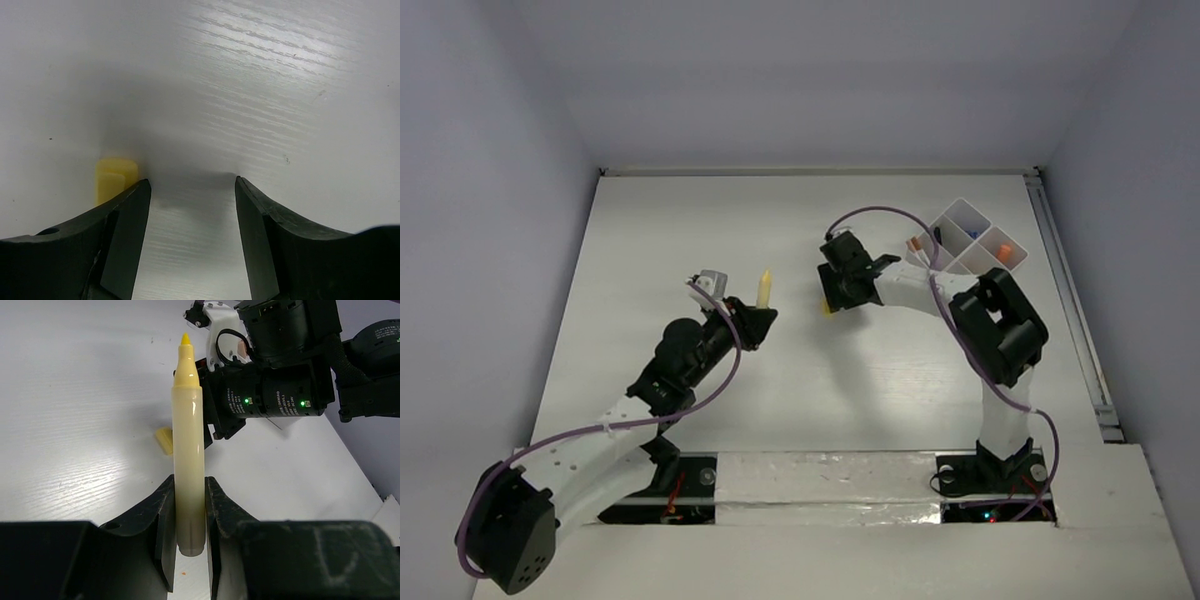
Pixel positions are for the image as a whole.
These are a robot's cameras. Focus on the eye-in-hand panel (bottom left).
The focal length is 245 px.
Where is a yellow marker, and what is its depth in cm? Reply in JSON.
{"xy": [187, 431], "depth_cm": 10.9}
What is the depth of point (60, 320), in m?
0.353
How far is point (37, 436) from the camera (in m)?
0.264
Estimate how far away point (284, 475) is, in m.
0.459
